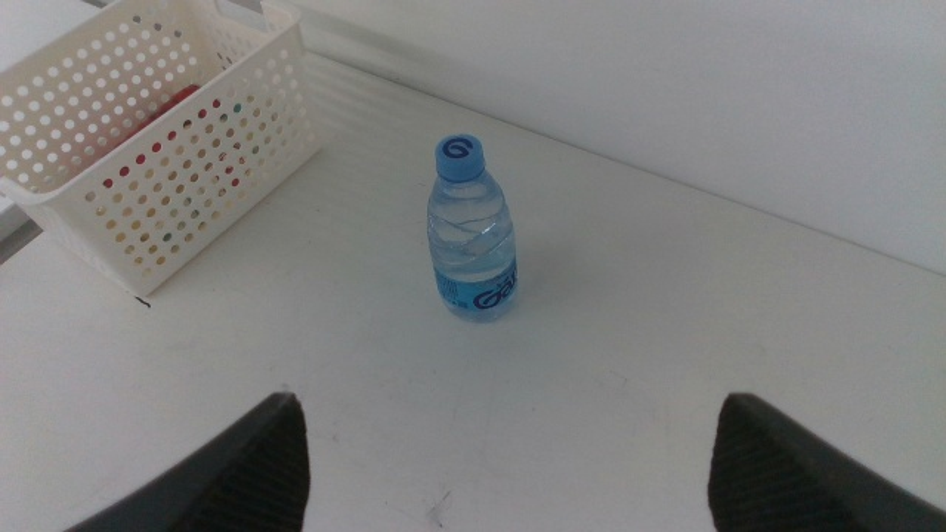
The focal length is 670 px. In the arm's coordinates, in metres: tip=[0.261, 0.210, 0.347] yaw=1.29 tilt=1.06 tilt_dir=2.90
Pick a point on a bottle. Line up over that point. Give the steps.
Bottle: at (470, 237)
Spot straight below the gripper: below the picture
Gap right in the picture ≈ -0.028 m
Gap up in the picture ≈ 0.267 m
Picture right, in the arm's axes = (cos(yaw), sin(yaw)) = (cos(1.29), sin(1.29)) = (0.277, 0.961)
Picture up, in the arm's axes = (-sin(yaw), cos(yaw)) = (-0.961, 0.277)
Move = gap right × picture right + gap up × picture up = -0.028 × (0.277, 0.961) + 0.267 × (-0.961, 0.277) = (-0.264, 0.047) m
New position = tip + move = (0.261, 0.210) + (-0.264, 0.047) = (-0.003, 0.257) m
Length of the move = √((-0.264)² + 0.047²) = 0.268 m
Lined up already (within 0.02 m)? 0.268 ≥ 0.02, so no
